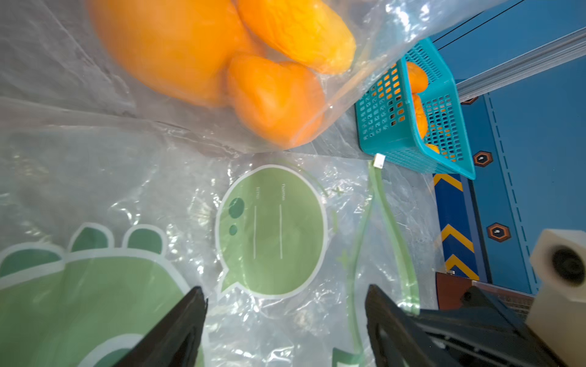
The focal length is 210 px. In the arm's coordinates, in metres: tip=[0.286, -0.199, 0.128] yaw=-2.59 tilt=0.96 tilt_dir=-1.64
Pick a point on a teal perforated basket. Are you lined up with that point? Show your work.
Teal perforated basket: at (385, 112)
Spot straight below the gripper: (202, 269)
Offset right in the picture ≈ 0.239 m
Offset up in the picture ≈ 0.205 m
Picture right, in the arm's axes = (cos(yaw), sin(yaw)) = (cos(-2.59), sin(-2.59)) = (-0.852, -0.524)
Picture up, in the arm's axes = (-sin(yaw), cos(yaw)) = (0.524, -0.852)
Move = offset right × picture right + offset up × picture up = 0.239 × (-0.852, -0.524) + 0.205 × (0.524, -0.852) = (-0.096, -0.300) m
New position = tip + move = (0.286, -0.199) + (-0.096, -0.300) = (0.190, -0.499) m
Distance to move = √((-0.096)² + (-0.300)²) = 0.315 m
Lined up (within 0.02 m)? 0.315 ≥ 0.02, so no
